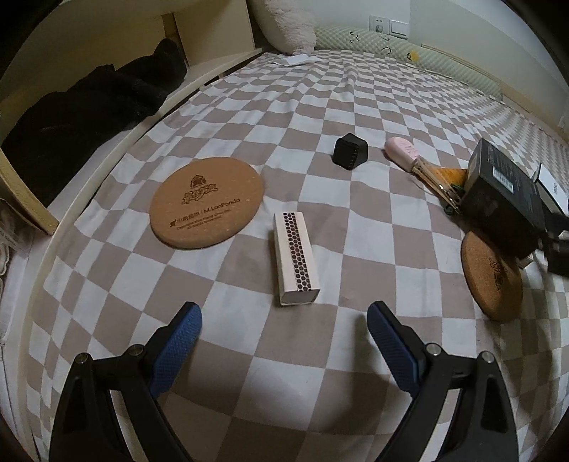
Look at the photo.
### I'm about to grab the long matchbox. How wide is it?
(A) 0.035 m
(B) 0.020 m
B

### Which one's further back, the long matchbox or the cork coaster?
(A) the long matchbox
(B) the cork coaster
B

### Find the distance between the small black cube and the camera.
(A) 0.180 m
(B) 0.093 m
A

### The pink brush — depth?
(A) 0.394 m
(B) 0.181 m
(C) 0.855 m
B

